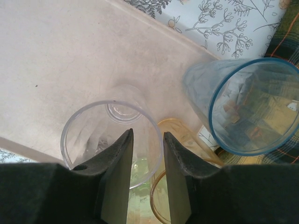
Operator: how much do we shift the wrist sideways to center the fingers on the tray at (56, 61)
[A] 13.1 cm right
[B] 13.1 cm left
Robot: [B]
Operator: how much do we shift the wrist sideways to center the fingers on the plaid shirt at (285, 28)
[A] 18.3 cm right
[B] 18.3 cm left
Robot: [A]
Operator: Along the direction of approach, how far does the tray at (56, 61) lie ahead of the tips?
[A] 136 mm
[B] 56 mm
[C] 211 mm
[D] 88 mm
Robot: [A]
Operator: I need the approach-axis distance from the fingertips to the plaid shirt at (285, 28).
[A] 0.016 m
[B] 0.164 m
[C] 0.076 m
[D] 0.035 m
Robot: [B]
